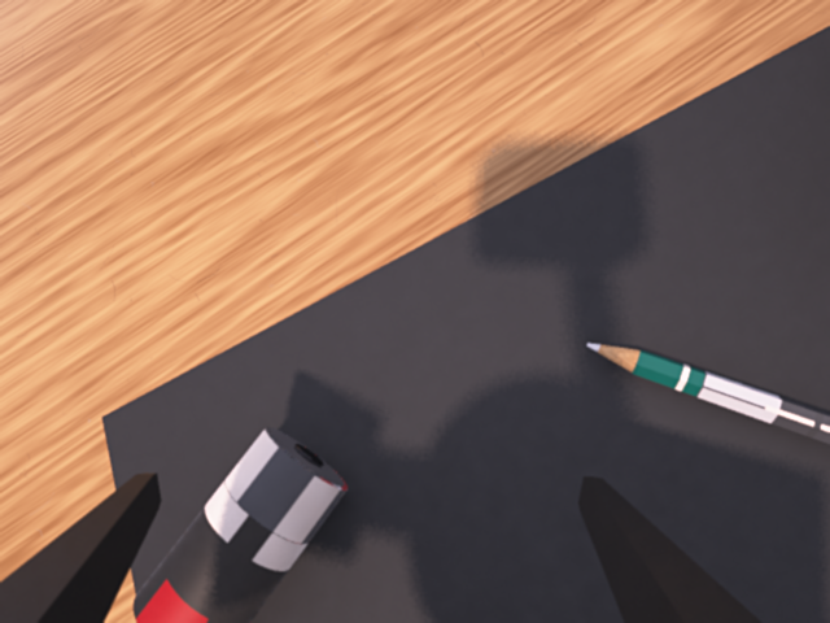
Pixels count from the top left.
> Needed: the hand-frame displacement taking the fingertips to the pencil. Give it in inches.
4.1 inches to the right; 0.2 inches up; 1.3 inches forward
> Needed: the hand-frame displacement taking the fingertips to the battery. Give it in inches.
1.5 inches to the left; 1.2 inches down; 0.7 inches forward
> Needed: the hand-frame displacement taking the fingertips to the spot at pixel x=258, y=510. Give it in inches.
1.4 inches to the left; 0.9 inches down; 0.8 inches forward
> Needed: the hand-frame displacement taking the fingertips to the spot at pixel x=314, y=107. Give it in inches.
1.2 inches to the left; 3.3 inches up; 6.7 inches forward
